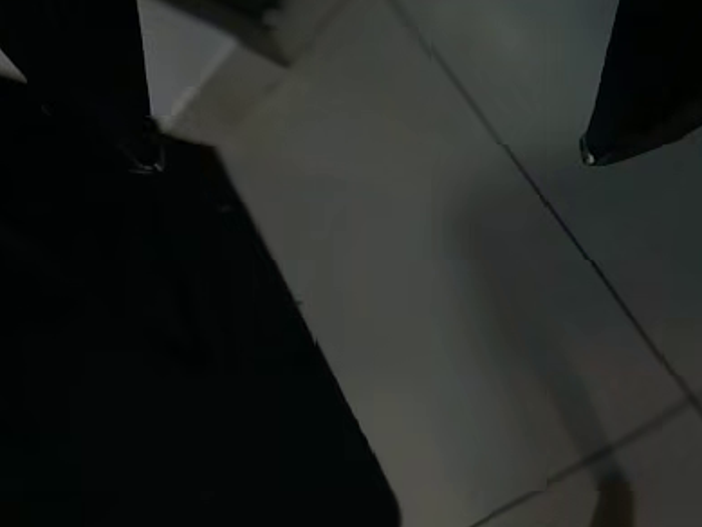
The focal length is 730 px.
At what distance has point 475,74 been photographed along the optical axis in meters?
0.919

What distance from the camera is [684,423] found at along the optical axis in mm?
755

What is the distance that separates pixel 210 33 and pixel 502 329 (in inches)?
20.21

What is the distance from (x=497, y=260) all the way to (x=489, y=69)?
239mm

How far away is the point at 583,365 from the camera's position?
2.736ft

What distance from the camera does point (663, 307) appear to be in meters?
0.800

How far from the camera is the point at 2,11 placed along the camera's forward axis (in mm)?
73

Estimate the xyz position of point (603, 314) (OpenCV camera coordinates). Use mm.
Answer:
(280, 56, 832)

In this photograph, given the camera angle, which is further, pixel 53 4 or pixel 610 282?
pixel 610 282

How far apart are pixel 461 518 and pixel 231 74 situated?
66.0 centimetres

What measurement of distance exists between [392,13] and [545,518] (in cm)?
66.0

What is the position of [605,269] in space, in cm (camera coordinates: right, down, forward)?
(28.6, 0.6, 83.9)

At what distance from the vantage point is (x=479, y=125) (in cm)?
91.4

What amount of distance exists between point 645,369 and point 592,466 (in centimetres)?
11.7

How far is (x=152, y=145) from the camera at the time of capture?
0.103 m

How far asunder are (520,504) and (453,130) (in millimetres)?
450

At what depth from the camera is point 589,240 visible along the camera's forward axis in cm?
85.0

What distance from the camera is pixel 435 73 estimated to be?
0.947m

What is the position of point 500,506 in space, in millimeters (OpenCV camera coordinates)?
(170, 275, 857)

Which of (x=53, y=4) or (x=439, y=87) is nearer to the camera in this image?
(x=53, y=4)
